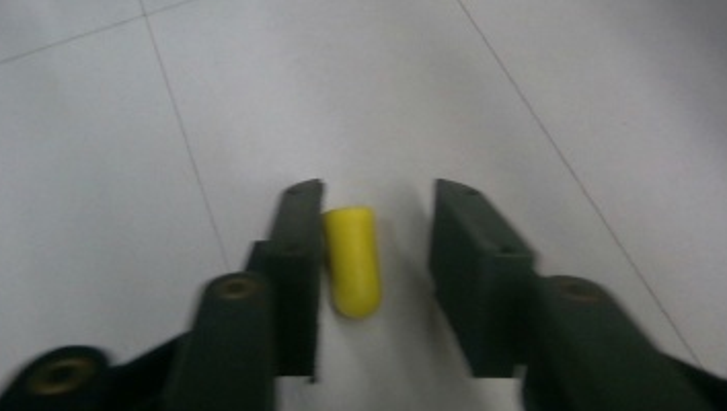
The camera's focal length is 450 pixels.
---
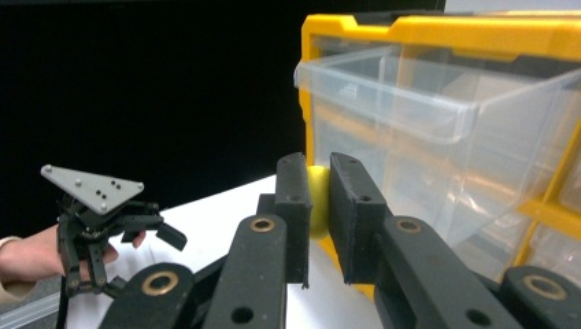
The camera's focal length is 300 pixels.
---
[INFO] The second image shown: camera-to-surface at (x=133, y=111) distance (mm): 1115
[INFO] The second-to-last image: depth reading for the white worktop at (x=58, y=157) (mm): 119
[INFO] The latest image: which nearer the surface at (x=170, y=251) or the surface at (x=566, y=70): surface at (x=566, y=70)
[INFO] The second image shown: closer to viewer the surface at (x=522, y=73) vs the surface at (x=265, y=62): surface at (x=522, y=73)
